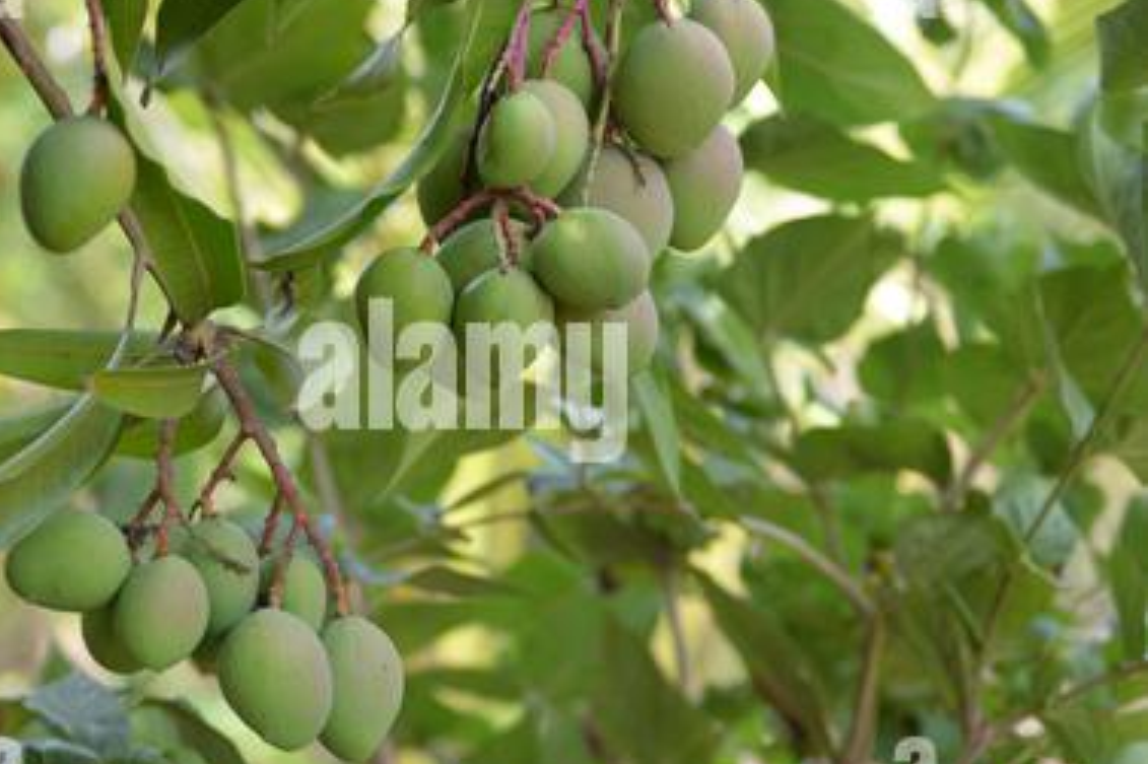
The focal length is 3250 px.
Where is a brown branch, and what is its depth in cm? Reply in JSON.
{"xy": [281, 476], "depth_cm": 154.4}
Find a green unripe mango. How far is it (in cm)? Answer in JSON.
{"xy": [278, 677], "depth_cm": 152.2}
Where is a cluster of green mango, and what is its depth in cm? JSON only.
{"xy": [589, 184], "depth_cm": 149.9}
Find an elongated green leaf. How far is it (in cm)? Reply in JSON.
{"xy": [436, 132], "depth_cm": 152.7}
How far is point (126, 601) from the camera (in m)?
1.525
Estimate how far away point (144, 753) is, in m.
2.008
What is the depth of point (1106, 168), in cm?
208.5
